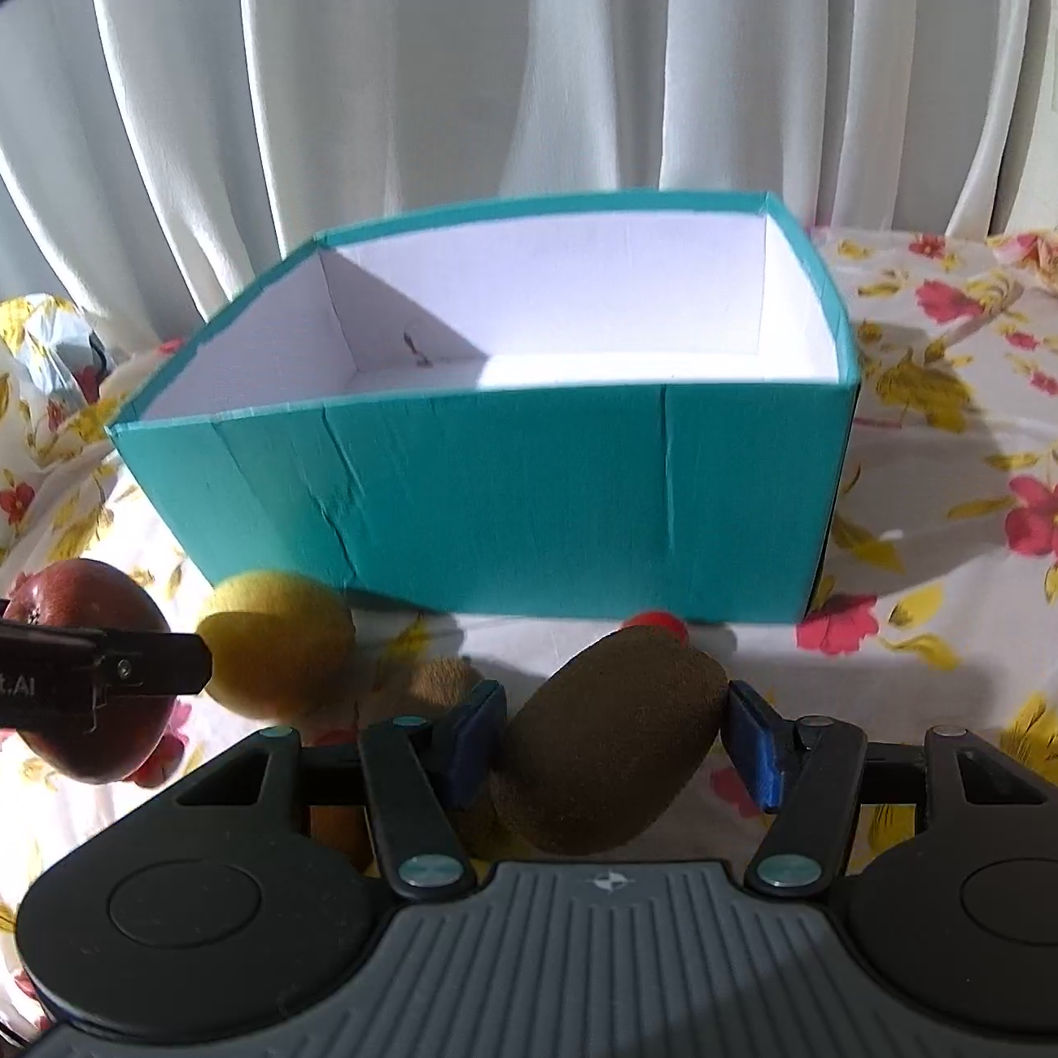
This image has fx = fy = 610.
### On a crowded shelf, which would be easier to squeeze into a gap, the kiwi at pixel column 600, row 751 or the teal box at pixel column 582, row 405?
The kiwi.

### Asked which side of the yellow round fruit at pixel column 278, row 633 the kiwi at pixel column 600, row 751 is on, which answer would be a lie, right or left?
Left.

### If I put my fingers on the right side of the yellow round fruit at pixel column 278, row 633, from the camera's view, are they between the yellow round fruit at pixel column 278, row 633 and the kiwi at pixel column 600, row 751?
Yes.

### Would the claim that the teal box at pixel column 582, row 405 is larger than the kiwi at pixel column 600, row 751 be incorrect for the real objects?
No.

